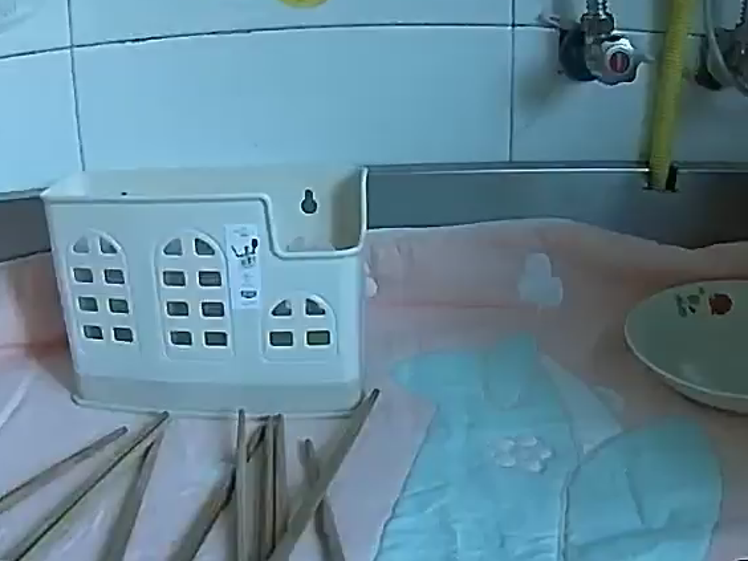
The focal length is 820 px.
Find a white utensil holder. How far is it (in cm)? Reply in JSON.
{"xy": [210, 292], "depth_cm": 47.1}
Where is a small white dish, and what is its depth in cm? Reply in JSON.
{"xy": [734, 345], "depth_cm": 54.8}
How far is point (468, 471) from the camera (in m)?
0.449
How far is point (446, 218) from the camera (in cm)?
61.2
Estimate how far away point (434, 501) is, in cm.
42.3
